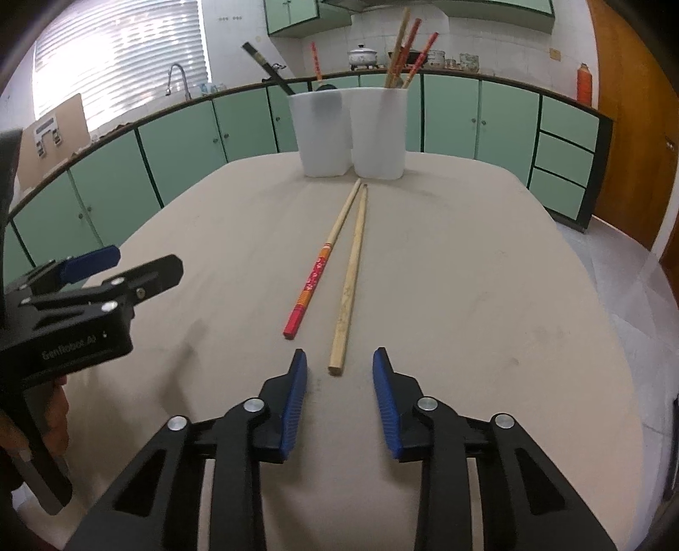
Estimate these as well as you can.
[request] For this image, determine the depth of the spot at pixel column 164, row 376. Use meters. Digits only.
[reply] 0.132
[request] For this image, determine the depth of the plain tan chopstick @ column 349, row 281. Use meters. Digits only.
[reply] 0.176
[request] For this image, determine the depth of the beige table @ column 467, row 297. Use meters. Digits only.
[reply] 0.158
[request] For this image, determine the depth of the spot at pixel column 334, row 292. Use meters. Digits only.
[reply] 0.174
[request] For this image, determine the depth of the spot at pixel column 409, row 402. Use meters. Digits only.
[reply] 0.082
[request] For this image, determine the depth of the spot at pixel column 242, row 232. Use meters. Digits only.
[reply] 0.251
